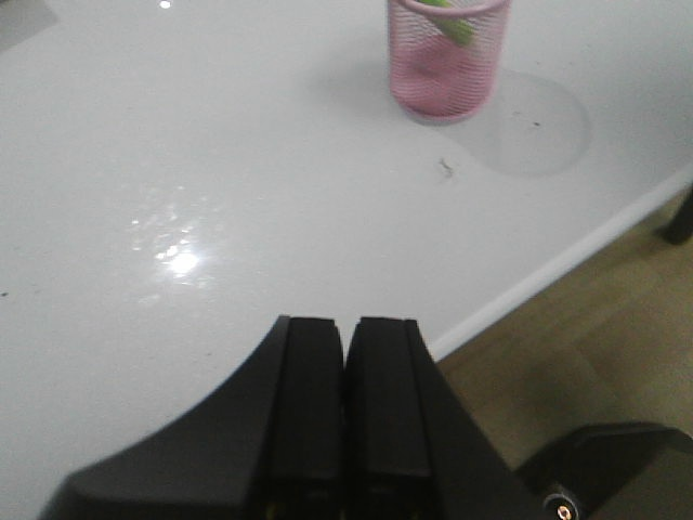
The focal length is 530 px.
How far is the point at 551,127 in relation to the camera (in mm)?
383

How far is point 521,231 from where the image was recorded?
0.348 metres

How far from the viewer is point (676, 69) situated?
0.396 meters

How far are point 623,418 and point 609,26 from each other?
748mm

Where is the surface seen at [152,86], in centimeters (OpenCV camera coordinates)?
(-15.9, -12.2, 43.4)

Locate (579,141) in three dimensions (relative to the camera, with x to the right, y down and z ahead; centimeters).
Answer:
(16.3, -6.6, 37.6)

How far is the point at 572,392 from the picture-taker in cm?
95.2

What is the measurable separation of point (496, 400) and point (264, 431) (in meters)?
0.963

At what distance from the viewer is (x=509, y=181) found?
0.366 m

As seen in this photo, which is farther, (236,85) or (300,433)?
(236,85)

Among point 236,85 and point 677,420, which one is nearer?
point 236,85

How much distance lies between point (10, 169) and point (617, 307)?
0.995 meters

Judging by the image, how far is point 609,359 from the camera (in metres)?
0.972

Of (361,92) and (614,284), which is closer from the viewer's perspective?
(361,92)

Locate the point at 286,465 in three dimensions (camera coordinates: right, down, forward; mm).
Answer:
(-8, 31, 73)

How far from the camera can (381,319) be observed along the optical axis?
11.3 centimetres

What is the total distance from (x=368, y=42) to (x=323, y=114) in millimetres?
79

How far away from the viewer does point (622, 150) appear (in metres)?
0.370

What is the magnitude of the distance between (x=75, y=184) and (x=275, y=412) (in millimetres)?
373

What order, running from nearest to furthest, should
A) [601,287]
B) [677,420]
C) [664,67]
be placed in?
[664,67]
[677,420]
[601,287]

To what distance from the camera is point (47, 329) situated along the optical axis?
1.133 ft

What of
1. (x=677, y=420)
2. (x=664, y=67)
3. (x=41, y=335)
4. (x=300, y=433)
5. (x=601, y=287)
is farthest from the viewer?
(x=601, y=287)

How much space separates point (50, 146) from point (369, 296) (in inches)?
10.93
